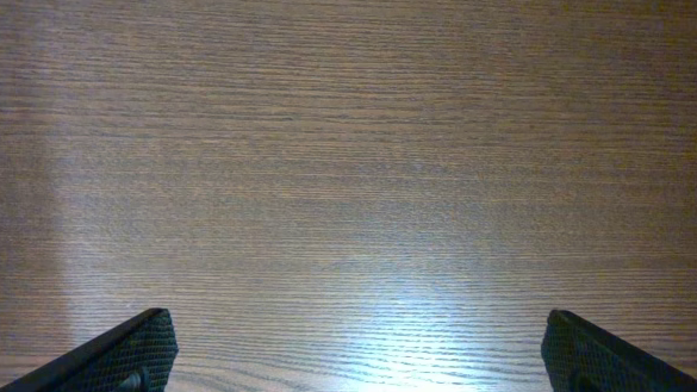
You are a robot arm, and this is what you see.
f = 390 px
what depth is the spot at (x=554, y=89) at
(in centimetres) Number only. 24.4
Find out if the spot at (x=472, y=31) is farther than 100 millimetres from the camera Yep
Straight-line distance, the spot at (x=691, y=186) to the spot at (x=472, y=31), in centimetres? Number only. 18.6
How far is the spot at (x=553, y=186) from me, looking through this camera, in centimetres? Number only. 25.4
